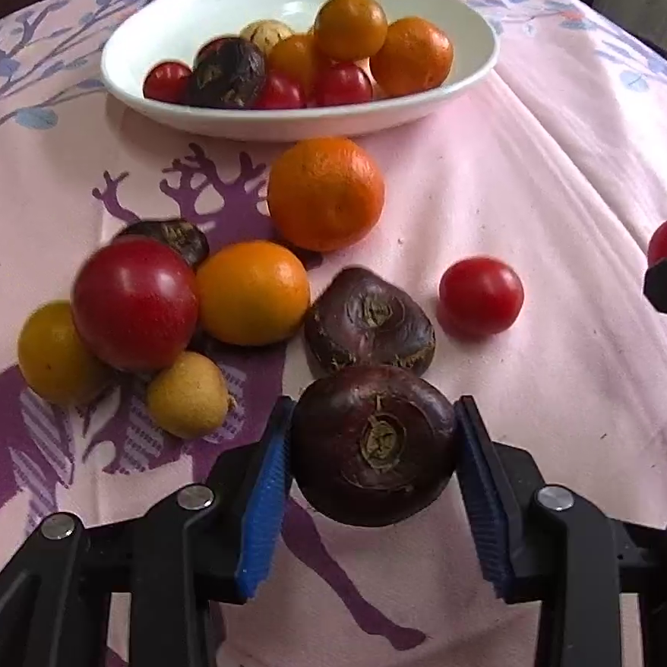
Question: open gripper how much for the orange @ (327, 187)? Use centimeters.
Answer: Just about 4 centimeters.

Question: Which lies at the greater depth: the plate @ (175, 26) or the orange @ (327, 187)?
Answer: The plate is more distant.

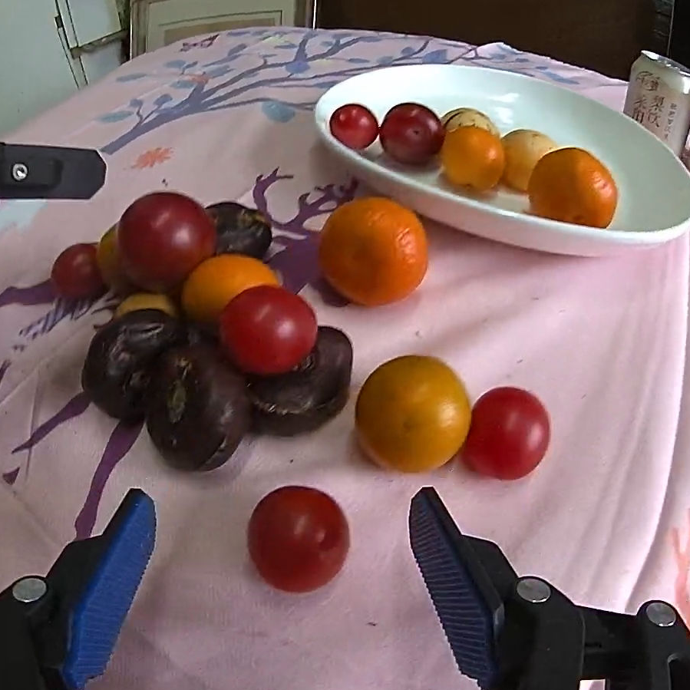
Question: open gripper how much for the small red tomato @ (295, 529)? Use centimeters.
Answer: Just about 3 centimeters.

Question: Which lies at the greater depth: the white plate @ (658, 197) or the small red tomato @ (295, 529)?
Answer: The white plate is more distant.

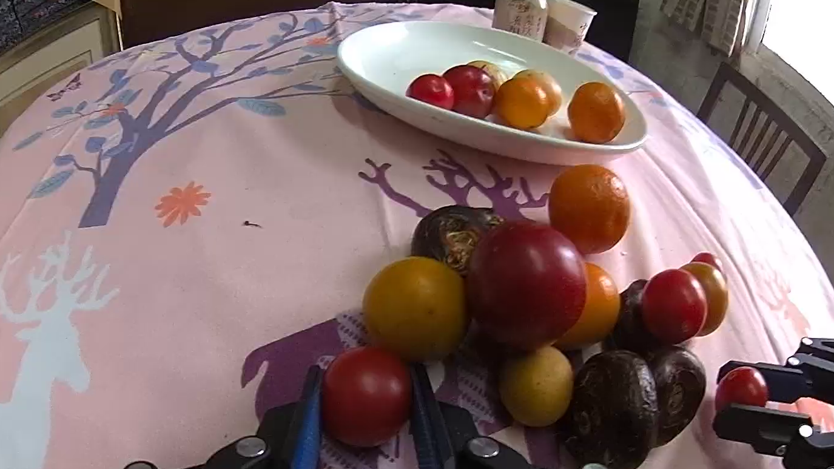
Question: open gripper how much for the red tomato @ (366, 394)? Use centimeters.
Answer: Just about 3 centimeters.

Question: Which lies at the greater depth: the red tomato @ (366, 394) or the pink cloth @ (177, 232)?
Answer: The pink cloth is more distant.

